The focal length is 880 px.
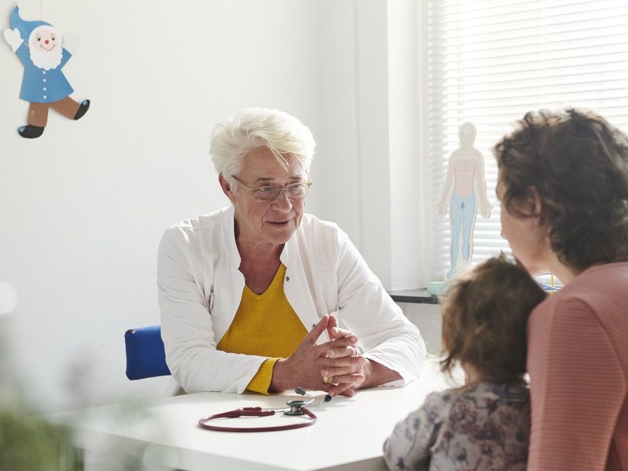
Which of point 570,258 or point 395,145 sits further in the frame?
point 395,145

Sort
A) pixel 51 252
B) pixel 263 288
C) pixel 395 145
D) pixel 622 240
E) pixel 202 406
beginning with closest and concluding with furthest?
1. pixel 622 240
2. pixel 202 406
3. pixel 263 288
4. pixel 51 252
5. pixel 395 145

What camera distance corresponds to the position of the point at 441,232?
3.87m

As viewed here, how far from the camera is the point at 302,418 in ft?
5.78

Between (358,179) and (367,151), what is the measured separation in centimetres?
13

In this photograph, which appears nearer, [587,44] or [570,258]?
[570,258]

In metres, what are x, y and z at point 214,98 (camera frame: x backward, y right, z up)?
(-3.53, -0.40, 0.54)

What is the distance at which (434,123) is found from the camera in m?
3.87

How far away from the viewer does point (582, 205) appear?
1.27 metres

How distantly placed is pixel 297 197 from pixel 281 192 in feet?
0.18

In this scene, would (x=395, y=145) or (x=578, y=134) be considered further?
(x=395, y=145)

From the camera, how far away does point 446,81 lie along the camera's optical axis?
3.85 metres

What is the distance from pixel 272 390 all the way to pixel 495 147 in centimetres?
94

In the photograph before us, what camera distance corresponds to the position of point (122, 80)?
126 inches

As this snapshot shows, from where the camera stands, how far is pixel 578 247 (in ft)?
4.20

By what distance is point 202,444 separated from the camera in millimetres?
1591

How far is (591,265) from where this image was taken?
1288 mm

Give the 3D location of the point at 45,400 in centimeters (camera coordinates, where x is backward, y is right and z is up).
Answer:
(-50, -15, -9)

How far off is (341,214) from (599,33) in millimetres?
1332

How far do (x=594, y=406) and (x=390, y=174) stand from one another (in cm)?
272

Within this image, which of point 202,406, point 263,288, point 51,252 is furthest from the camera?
point 51,252

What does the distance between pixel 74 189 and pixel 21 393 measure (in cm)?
270

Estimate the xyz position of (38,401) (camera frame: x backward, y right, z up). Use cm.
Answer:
(-49, -15, -9)
